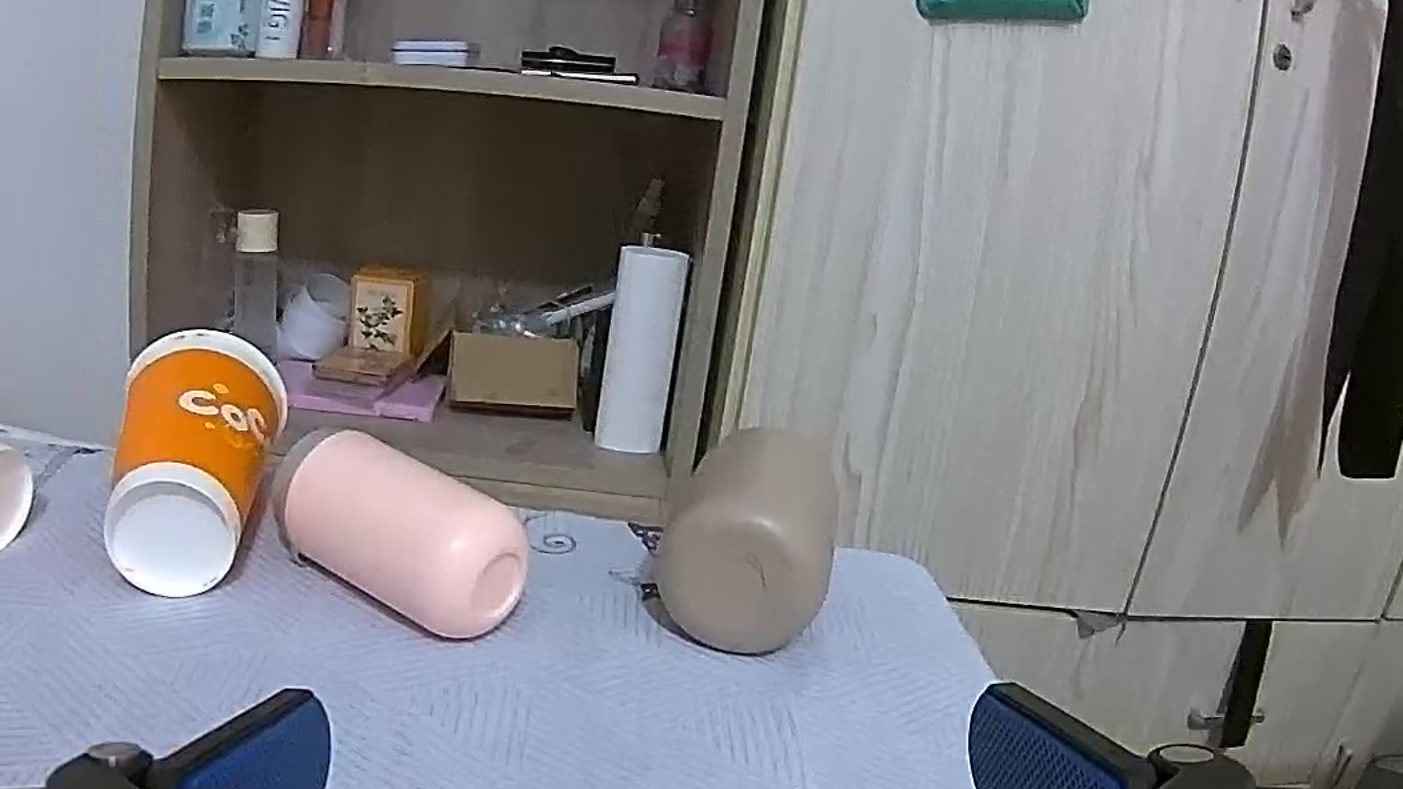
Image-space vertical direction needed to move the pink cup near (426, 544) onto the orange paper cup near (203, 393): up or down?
Up.
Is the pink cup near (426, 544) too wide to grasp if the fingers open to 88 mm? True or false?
False.
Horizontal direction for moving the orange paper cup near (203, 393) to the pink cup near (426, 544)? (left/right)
Right.
